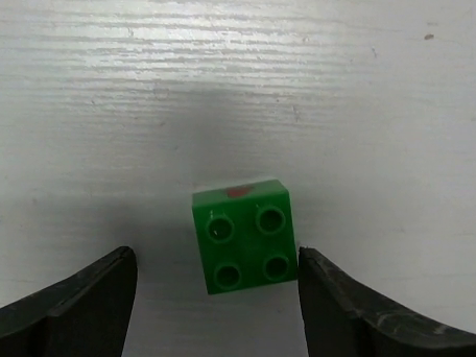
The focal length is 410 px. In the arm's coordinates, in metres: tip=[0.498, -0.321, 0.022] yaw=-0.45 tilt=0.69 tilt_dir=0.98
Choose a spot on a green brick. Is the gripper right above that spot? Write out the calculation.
Green brick: pixel (243, 222)
Where the gripper would land: (215, 256)
Offset right in the image ~ 0.007 m
Offset up in the image ~ 0.017 m
Image right, in the arm's axes = (cos(yaw), sin(yaw)) = (cos(-0.45), sin(-0.45)) = (0.900, -0.435)
Image up, in the arm's axes = (-sin(yaw), cos(yaw)) = (0.435, 0.900)
Move = offset right * image right + offset up * image up = 0.007 * (0.900, -0.435) + 0.017 * (0.435, 0.900) = (0.014, 0.012) m
Goal = tip + move = (0.498, -0.321) + (0.014, 0.012) = (0.512, -0.309) m
Distance to move = sqrt(0.014**2 + 0.012**2) = 0.018 m
Lined up (within 0.02 m)? 0.018 < 0.02, so yes
